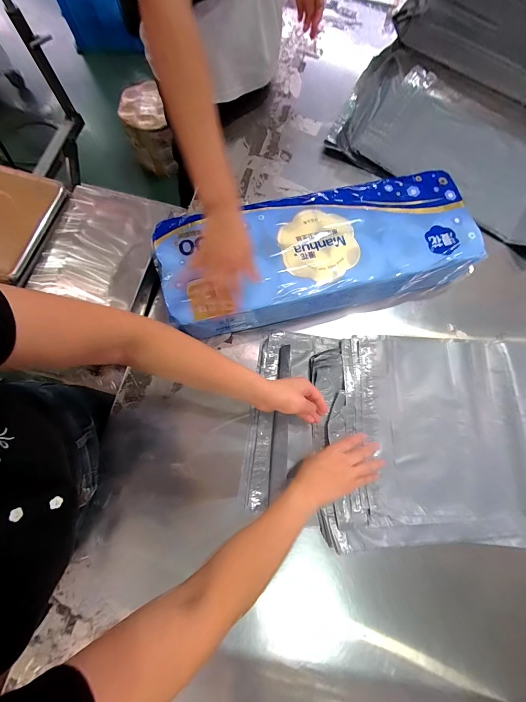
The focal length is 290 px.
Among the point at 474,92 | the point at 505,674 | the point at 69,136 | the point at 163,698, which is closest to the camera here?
the point at 163,698

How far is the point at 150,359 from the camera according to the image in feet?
1.159

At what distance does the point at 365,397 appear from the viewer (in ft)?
1.863

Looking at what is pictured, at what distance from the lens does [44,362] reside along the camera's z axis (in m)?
0.275

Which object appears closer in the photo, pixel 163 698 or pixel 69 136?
pixel 163 698

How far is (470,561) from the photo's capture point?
22.83 inches

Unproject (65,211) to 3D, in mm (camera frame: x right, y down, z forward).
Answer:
(-375, -266, 561)

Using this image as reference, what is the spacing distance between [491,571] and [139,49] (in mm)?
2119

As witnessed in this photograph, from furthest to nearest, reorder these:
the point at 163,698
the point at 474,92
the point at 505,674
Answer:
the point at 474,92
the point at 505,674
the point at 163,698

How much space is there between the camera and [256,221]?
0.531m

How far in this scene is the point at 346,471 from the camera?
0.470 meters

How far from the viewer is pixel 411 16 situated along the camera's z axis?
2.463ft

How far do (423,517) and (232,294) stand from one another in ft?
1.675

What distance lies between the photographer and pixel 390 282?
0.556 metres

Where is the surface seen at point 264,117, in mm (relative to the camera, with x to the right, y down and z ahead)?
(3, -561, 709)

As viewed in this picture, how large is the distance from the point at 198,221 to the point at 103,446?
44.1 cm

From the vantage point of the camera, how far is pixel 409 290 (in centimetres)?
62.3

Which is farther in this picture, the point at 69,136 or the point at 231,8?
the point at 69,136

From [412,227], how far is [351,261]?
0.142m

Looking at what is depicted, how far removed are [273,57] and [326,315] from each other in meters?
0.560

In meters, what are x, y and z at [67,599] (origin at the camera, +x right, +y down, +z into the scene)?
(-0.322, 0.409, 0.486)

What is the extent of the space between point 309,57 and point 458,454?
3.297 feet

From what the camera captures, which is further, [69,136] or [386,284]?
[69,136]
